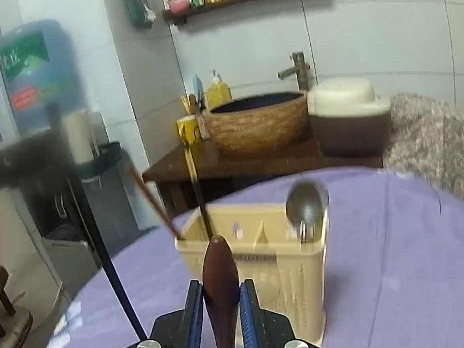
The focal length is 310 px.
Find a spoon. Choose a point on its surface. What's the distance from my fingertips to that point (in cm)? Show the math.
Where the fingertips would meet: pixel (223, 295), depth ≈ 12.9 cm
Spoon: pixel (307, 201), depth ≈ 28.1 cm
Forward = object depth - fingertip depth = 28.1 - 12.9 = 15.2 cm
Right of the fingertips ≈ 8.0 cm
Down from the fingertips ≈ -4.6 cm
Total distance = √(forward² + right² + down²) = √(15.2² + 8.0² + (-4.6)²) = 17.8 cm
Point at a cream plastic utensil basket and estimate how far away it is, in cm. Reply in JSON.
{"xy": [288, 271], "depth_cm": 26.3}
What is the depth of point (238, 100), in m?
1.153
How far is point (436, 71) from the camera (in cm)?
89.4
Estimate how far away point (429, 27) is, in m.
0.817
